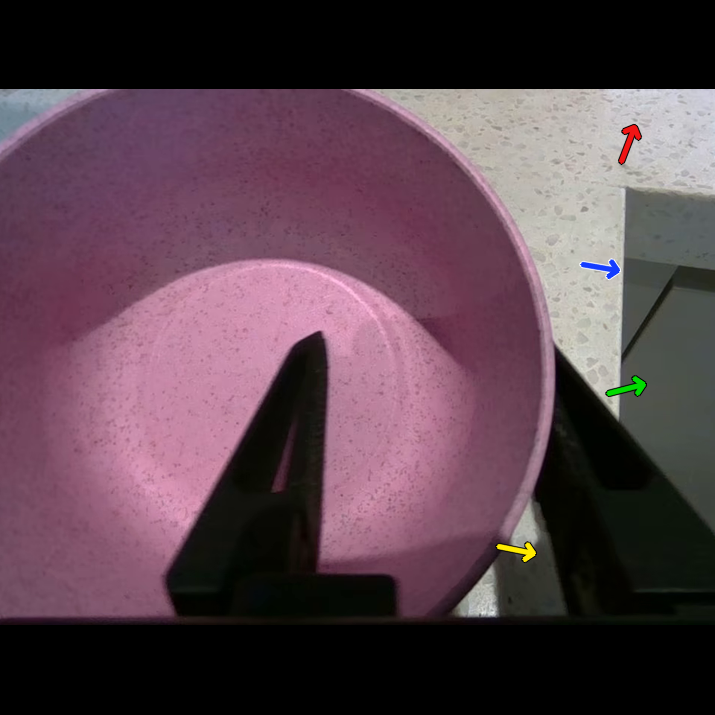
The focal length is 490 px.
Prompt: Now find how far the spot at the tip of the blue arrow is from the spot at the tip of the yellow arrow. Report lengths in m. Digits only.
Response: 0.103

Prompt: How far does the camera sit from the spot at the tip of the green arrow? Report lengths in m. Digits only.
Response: 0.301

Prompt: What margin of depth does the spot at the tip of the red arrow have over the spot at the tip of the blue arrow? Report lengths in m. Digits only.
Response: 0.035

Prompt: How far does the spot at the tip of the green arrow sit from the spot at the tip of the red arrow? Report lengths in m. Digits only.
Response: 0.166

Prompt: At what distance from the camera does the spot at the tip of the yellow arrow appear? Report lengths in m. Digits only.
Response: 0.121

